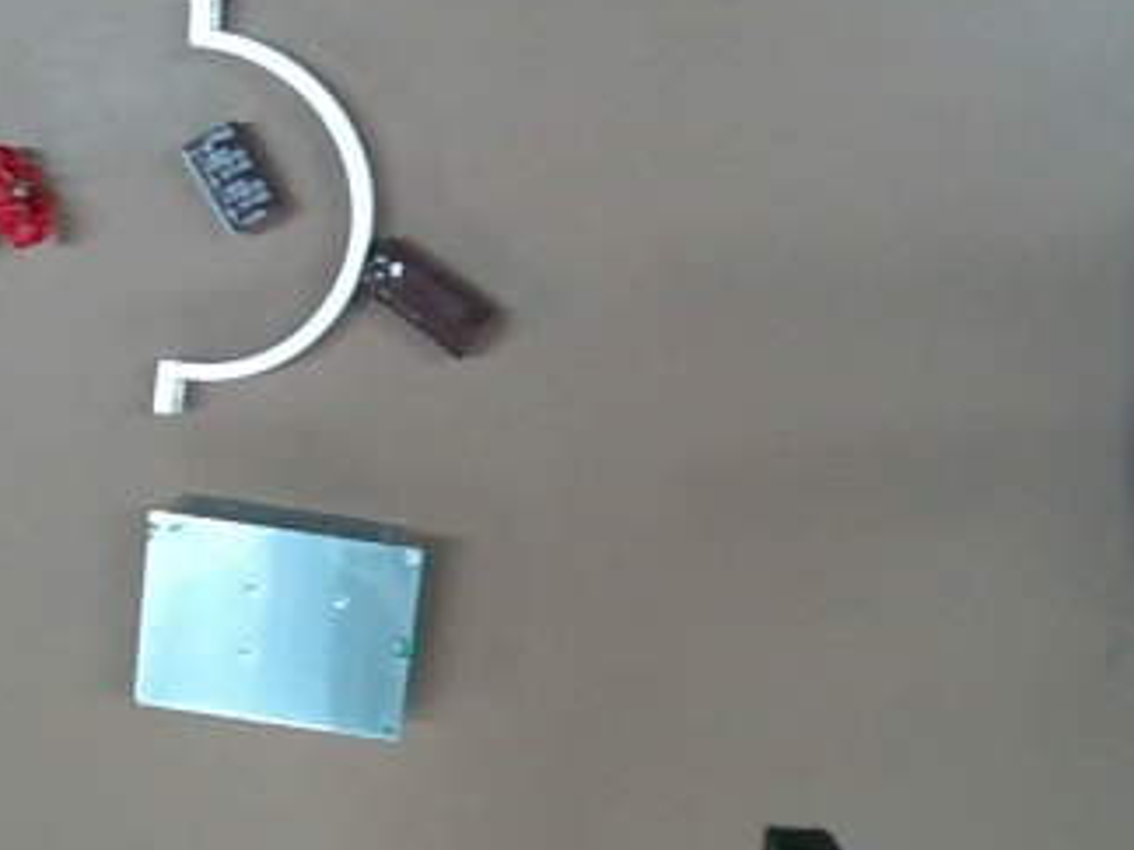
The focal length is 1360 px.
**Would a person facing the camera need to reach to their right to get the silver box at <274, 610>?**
Yes

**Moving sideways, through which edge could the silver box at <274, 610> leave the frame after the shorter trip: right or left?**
Left

